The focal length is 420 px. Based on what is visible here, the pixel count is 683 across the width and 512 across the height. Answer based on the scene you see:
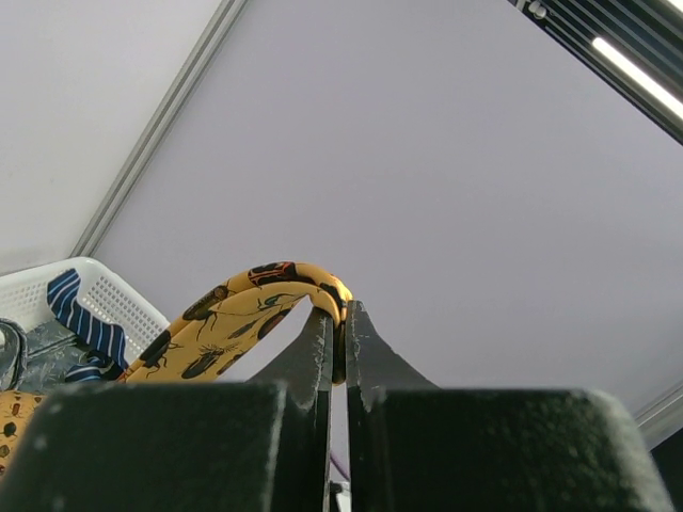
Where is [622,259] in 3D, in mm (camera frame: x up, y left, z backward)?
(-10, -463, -671)

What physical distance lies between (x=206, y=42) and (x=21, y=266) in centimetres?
57.4

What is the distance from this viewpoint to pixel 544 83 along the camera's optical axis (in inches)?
25.84

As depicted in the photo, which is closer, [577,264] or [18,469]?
[18,469]

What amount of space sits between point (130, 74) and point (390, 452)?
0.818 metres

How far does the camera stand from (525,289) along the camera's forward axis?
0.716 meters

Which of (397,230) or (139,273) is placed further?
(139,273)

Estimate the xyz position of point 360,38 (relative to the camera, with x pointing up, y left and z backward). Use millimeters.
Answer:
(374, -32, -716)

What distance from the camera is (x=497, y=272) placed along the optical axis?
2.373 ft

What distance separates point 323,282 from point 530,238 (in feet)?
2.144

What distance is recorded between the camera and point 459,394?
0.106 ft

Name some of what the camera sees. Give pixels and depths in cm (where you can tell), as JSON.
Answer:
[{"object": "yellow tie", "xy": [229, 320]}, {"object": "basket", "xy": [107, 283], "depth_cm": 81.9}]

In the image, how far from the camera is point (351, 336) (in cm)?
10.4

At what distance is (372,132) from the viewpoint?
738mm

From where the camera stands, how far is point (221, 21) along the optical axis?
75.4cm

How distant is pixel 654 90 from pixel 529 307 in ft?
7.896

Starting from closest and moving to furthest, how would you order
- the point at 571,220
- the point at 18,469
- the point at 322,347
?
the point at 18,469
the point at 322,347
the point at 571,220

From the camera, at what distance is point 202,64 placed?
0.783 meters
